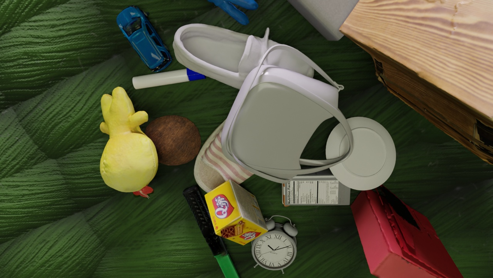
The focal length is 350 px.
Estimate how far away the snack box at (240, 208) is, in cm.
65.9
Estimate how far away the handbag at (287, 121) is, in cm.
57.8
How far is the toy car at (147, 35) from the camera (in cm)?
62.5
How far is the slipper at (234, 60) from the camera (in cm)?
60.2
